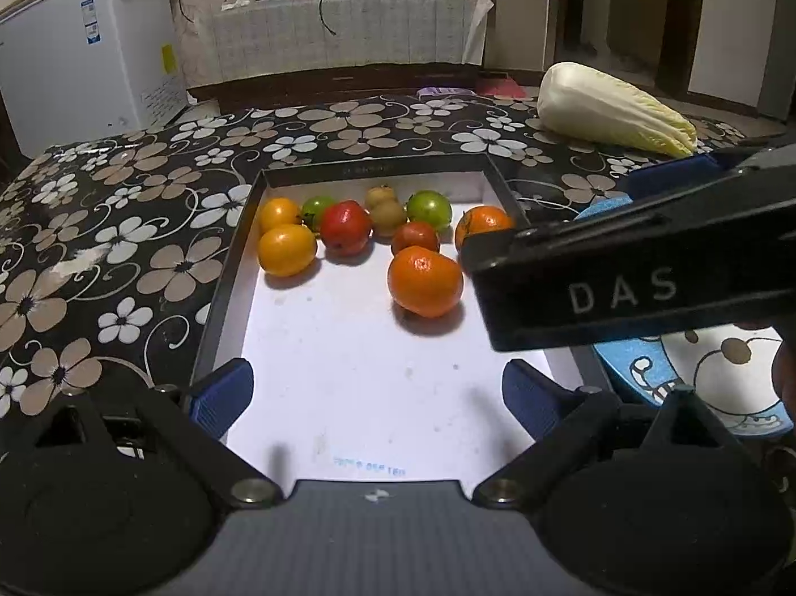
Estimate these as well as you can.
1. To drag the orange at <425, 279> away from the pale cabbage, should I pull it rightward in the picture?
A. no B. yes
A
2. If the pale cabbage must leave the photo by the nearest side, which way does it travel, right or left?
A. left B. right
B
3. Suppose the image is mirrored top-to-bottom; is the orange at <425, 279> then positioned higher in it than the pale cabbage?
A. no B. yes
B
